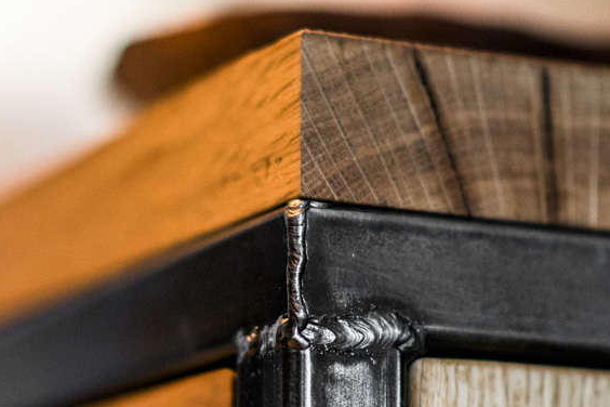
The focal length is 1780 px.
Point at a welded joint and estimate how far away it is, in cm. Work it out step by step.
Pixel: (332, 335)
Edge pixels: (236, 339), (414, 331)
Size in pixels = √((414 - 236)² + (339 - 331)²) = 178 px
Real size ≈ 3.6 cm
Distance = focal length × real size / size in pixels = 1780 × 3.6 / 178 = 36.0 cm
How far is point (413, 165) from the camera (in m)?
0.365
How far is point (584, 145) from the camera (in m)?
0.378
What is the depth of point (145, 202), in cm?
42.8
